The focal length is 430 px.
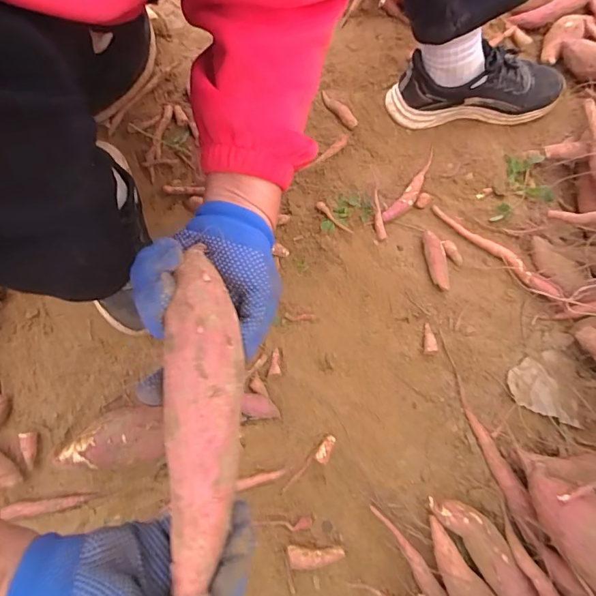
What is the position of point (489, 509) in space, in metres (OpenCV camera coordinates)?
(0.211, 0.232, 0.469)

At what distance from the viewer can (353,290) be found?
1.808 ft

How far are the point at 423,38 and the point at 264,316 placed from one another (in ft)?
1.465

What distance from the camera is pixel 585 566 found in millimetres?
365

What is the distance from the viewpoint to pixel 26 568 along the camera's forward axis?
0.244m

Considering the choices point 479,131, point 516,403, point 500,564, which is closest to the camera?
point 500,564

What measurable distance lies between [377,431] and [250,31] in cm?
41.9

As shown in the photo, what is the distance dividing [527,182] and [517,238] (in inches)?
3.80

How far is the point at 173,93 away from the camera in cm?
65.9

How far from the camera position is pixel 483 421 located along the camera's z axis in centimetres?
50.5

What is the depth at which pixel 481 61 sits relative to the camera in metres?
0.567

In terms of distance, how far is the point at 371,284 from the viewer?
55.8 cm

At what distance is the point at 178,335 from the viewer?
267mm

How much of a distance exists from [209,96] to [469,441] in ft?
1.494

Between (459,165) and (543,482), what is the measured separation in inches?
16.95

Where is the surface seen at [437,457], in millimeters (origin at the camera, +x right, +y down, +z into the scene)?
(163, 186, 497)

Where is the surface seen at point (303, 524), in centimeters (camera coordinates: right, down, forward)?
(0.6, 24.2, 45.6)

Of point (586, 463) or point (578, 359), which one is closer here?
point (586, 463)

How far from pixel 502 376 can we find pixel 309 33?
17.03 inches

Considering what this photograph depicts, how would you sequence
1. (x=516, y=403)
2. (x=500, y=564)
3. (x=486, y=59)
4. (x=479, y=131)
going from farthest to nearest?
(x=479, y=131) > (x=486, y=59) > (x=516, y=403) > (x=500, y=564)

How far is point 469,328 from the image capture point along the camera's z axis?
21.39 inches

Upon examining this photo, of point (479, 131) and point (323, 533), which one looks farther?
point (479, 131)

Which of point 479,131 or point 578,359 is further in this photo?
point 479,131
